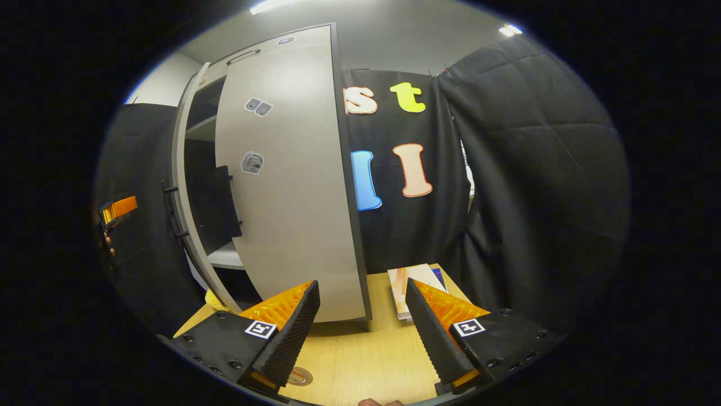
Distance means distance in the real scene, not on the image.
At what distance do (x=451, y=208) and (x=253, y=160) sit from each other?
0.979 metres

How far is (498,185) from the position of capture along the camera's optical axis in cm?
64.7

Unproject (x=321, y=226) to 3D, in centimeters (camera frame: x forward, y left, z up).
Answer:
(33.6, 7.6, -4.4)

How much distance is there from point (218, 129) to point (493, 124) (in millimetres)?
962

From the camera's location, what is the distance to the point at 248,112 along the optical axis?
9.62 inches

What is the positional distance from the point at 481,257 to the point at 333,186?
95.0 centimetres

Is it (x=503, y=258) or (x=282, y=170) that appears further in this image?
(x=503, y=258)

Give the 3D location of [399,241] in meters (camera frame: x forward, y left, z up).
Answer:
(0.931, -0.202, -0.213)

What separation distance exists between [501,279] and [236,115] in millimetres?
1185

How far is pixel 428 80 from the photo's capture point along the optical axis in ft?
2.832

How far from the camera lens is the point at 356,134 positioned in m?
0.839

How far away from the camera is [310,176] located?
309mm

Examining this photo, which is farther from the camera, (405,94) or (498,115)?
(405,94)

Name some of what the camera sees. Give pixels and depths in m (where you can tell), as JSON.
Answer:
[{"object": "wooden table", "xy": [360, 355]}, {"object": "shelf", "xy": [226, 256], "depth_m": 0.419}, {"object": "round coaster", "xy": [298, 375]}]

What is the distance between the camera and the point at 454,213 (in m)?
0.934

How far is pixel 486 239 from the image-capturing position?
2.546 ft

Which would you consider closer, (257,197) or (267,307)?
(267,307)

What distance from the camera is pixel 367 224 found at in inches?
34.53
